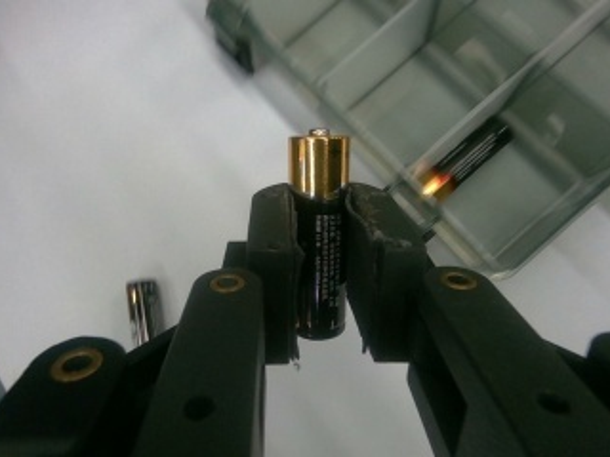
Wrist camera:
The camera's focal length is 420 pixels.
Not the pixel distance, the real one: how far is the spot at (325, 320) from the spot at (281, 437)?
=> approx. 0.111 meters
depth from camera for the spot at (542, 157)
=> approx. 0.183 meters
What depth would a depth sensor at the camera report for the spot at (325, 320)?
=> approx. 0.094 meters
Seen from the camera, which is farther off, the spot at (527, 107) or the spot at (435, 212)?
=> the spot at (527, 107)
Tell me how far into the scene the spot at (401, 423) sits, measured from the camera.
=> approx. 0.174 meters
